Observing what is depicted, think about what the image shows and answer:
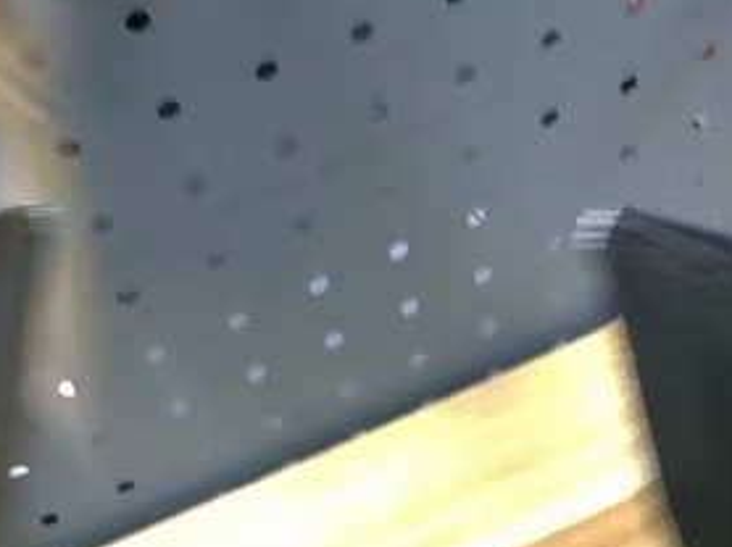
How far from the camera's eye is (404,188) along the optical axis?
28.2cm

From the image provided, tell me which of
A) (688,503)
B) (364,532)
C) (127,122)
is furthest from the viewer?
(364,532)

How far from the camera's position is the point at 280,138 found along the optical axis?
9.99 inches

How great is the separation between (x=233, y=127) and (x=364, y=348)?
0.318 ft

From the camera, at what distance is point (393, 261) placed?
299 mm

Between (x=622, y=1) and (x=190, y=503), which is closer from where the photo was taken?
(x=622, y=1)

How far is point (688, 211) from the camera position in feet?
1.11

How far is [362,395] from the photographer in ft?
1.08

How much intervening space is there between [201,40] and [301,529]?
15.3 cm

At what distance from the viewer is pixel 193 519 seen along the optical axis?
31.6cm

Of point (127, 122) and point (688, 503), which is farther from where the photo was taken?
point (127, 122)

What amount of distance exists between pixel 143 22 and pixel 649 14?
13.6cm

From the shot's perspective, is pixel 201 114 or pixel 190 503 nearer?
pixel 201 114

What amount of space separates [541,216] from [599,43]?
0.186ft

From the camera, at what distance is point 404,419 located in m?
0.33

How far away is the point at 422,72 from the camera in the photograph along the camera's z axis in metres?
0.26

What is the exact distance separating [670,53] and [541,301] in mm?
87

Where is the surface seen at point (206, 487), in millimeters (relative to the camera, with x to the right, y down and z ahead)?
(-51, 67, 328)

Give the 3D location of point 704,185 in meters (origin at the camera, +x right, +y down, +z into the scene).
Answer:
(0.103, -0.028, 0.333)

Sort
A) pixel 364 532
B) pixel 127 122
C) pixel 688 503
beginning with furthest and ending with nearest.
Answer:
1. pixel 364 532
2. pixel 127 122
3. pixel 688 503

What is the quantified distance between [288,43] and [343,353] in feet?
0.36

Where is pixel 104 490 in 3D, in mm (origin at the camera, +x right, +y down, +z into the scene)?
(-79, 66, 312)

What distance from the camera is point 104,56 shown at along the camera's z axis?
0.22m
